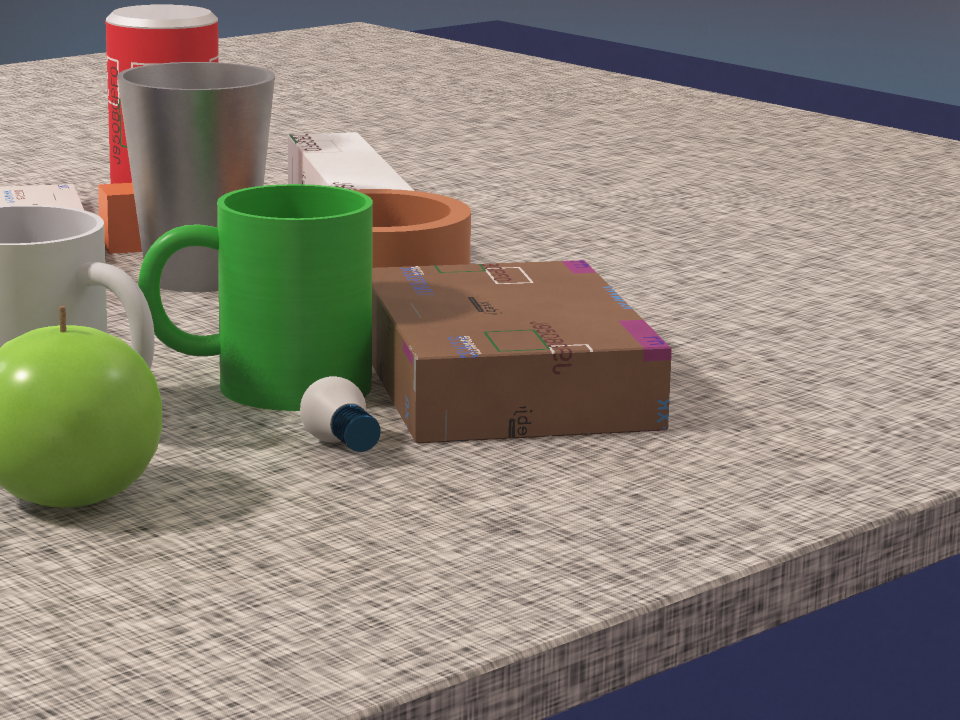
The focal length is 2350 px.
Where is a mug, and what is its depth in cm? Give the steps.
Pixel: (280, 291)
Edges: (254, 406), (255, 187)
Apparent size = √((255 - 254)² + (406 - 187)²) = 219 px
True size ≈ 10.6 cm
Distance from the camera = focal length × true size / apparent size = 2350 × 10.6 / 219 = 113.7 cm
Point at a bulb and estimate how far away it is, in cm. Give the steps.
Pixel: (339, 414)
Edges: (332, 442), (351, 383)
Apparent size = √((351 - 332)² + (442 - 383)²) = 62 px
True size ≈ 2.8 cm
Distance from the camera = focal length × true size / apparent size = 2350 × 2.8 / 62 = 106.1 cm
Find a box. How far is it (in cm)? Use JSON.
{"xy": [515, 352], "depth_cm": 102.4}
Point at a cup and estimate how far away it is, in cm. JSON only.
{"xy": [193, 151], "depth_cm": 122.3}
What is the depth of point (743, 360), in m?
1.154
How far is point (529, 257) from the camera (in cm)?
133.8
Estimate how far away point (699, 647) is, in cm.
88.3
